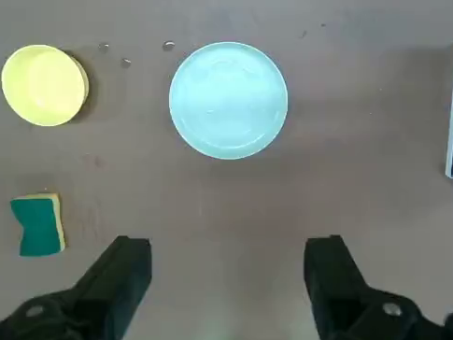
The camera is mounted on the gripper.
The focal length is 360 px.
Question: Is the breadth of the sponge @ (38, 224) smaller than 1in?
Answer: No.

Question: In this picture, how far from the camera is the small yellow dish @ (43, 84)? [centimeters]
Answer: The camera is 55.6cm from the small yellow dish @ (43, 84).

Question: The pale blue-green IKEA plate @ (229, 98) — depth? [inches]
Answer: About 22.6in.

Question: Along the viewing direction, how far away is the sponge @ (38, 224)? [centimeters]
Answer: 59.8cm, roughly.

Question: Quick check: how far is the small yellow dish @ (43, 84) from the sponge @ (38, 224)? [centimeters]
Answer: I'd say 23.5cm.

